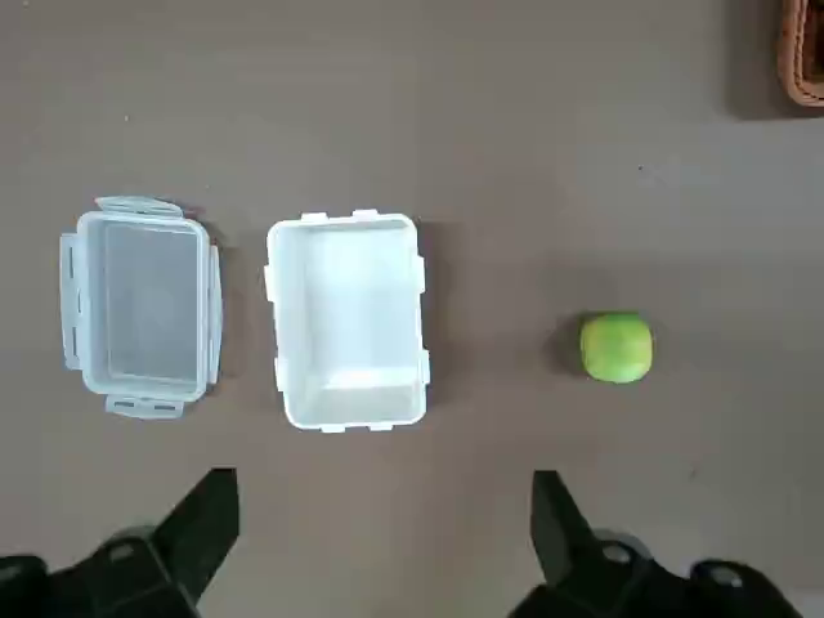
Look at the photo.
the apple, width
7.8 cm

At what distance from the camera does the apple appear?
54.9 cm

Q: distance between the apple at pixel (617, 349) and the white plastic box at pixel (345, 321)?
31.7 cm

